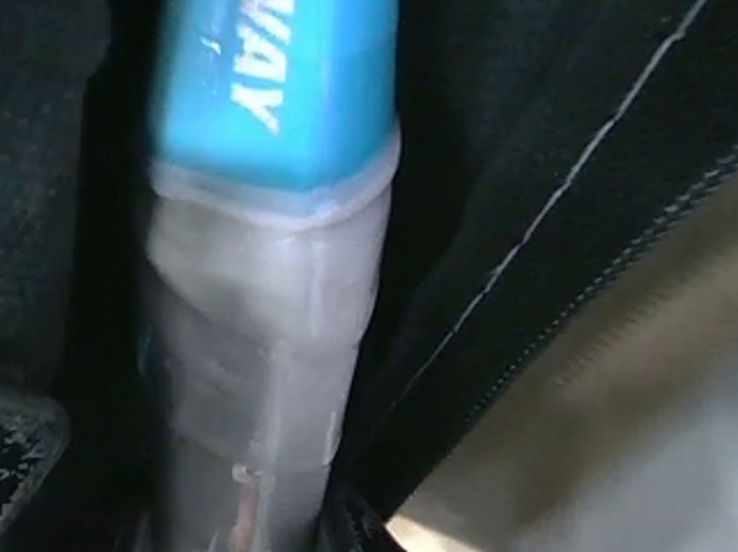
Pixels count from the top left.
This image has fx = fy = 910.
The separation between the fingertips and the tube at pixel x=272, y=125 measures 3.2 inches.
